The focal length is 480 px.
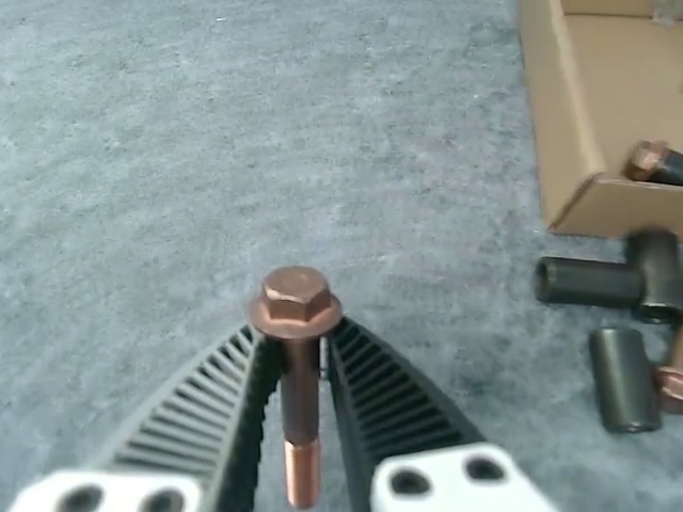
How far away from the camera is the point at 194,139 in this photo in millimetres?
252

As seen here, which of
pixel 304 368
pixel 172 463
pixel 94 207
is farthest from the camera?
pixel 94 207

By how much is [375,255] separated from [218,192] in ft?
0.273

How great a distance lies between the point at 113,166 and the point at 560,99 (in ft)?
0.694

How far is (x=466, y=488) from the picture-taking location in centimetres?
7.0

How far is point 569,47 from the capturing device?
0.209 metres

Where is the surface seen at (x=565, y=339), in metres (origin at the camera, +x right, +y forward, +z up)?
(0.086, 0.184, -0.031)

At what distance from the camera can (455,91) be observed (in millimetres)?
260

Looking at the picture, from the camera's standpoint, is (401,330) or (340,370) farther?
(401,330)

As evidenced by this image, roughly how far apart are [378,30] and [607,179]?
17.6 cm

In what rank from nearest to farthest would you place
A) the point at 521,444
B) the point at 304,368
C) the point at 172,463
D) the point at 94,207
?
the point at 172,463 < the point at 304,368 < the point at 521,444 < the point at 94,207

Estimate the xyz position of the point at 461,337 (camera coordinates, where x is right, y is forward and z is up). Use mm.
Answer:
(47, 187, -30)

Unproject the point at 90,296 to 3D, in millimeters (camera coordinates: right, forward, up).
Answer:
(-105, 204, -15)

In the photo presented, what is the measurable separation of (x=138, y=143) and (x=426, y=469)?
9.16 inches

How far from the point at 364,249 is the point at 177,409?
129mm

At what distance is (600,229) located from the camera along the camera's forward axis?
19.8 cm

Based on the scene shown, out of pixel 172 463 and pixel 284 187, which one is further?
pixel 284 187

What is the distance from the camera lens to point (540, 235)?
0.686ft

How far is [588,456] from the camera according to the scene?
0.163 m

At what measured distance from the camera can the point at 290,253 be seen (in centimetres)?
21.1

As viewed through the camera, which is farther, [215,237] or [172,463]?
[215,237]

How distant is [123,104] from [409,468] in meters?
0.263

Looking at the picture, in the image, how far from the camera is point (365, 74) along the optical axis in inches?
10.68
